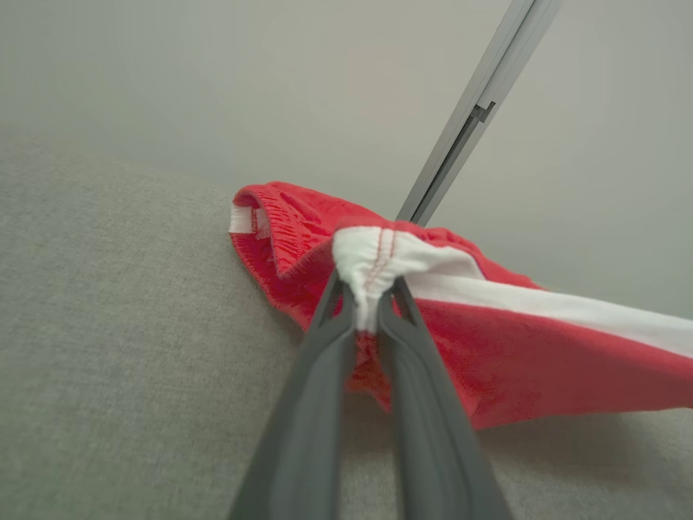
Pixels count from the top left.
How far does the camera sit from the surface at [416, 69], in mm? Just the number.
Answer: 517
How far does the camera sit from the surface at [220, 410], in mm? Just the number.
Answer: 160
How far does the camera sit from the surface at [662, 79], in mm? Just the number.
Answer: 522
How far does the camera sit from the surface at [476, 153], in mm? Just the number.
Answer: 601
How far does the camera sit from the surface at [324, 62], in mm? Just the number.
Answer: 511
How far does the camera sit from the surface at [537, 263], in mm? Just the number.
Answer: 748
